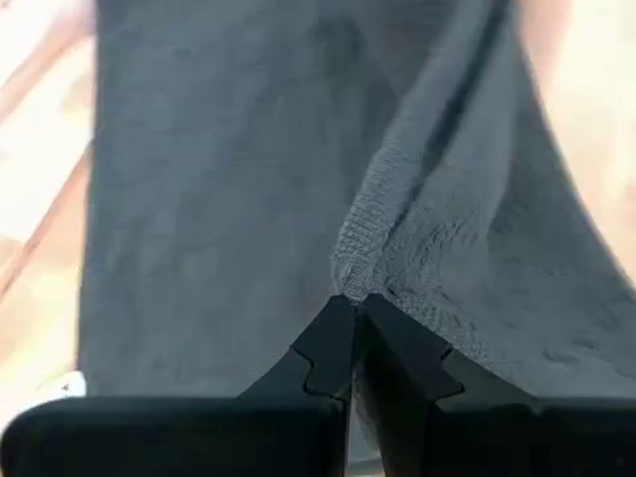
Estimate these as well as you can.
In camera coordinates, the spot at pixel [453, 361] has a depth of 7 centimetres.
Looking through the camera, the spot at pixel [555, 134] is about 26 centimetres away.
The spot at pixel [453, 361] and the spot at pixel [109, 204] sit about 26 centimetres from each other.
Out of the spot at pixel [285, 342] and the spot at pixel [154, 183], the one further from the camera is the spot at pixel [154, 183].
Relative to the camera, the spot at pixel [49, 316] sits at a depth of 25 centimetres.
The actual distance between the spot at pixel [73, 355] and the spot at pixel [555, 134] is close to 31 centimetres.
